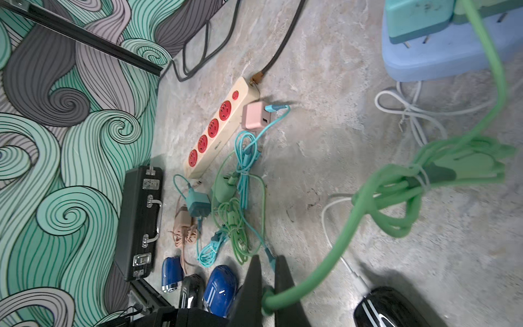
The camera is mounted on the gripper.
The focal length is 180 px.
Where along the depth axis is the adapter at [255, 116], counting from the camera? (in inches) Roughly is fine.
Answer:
12 in
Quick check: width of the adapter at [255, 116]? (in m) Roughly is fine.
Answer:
0.05 m
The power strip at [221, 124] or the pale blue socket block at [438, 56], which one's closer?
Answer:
the pale blue socket block
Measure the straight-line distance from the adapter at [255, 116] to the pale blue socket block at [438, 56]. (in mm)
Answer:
220 mm
